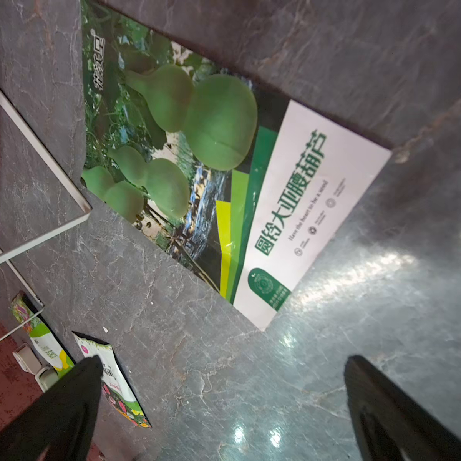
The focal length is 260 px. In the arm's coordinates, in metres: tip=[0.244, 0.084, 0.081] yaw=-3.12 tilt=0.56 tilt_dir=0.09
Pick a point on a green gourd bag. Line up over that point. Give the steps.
Green gourd bag: at (165, 87)
Going straight down, the gripper lands at: (285, 269)
Gap right in the picture ≈ -0.076 m
Gap up in the picture ≈ 0.085 m
Picture right, in the arm's axes = (cos(yaw), sin(yaw)) = (cos(-3.12), sin(-3.12)) = (-1.000, -0.022)
Picture up, in the arm's axes = (-sin(yaw), cos(yaw)) = (0.022, -1.000)
Move = gap right * picture right + gap up * picture up = -0.076 * (-1.000, -0.022) + 0.085 * (0.022, -1.000) = (0.078, -0.083) m
Target = tip + move = (0.244, 0.084) + (0.078, -0.083) = (0.322, 0.001) m
Distance to move = sqrt(0.078^2 + (-0.083)^2) = 0.114 m
Lined up to begin with (within 0.02 m)? 0.114 >= 0.02, so no
